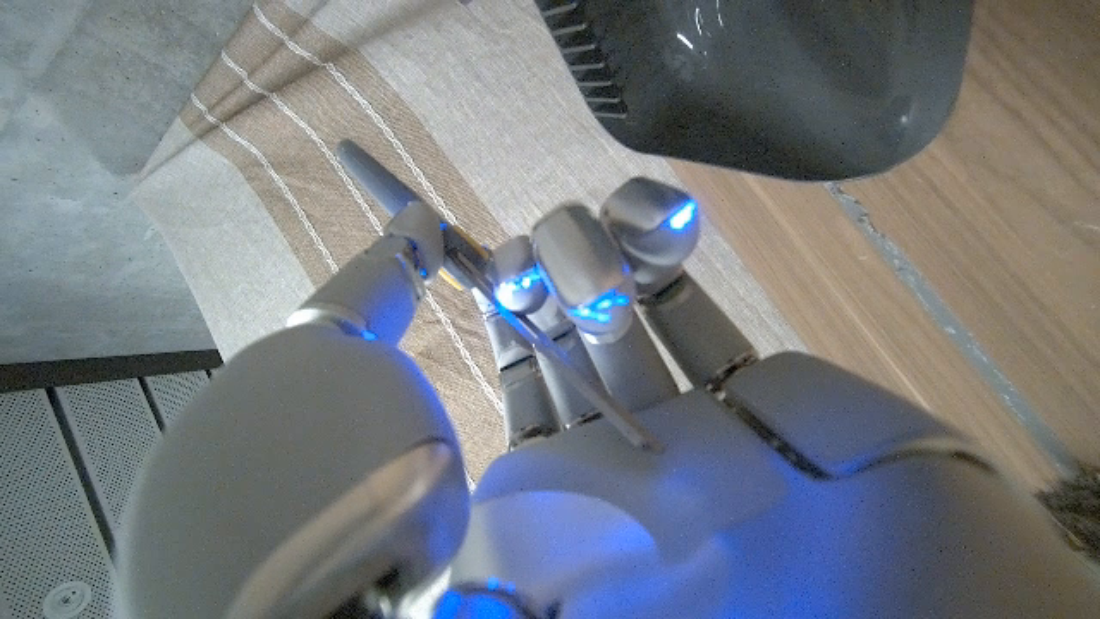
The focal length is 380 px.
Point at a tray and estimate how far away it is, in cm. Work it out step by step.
Pixel: (776, 86)
Opposite edges: (580, 91), (958, 91)
Apparent size = 958 - 580 = 378 px
Physical size ≈ 20.5 cm
Distance = focal length × physical size / apparent size = 380 × 20.5 / 378 = 20.6 cm
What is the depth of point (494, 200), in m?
0.59
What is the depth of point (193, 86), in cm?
77.2
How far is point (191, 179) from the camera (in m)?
0.77
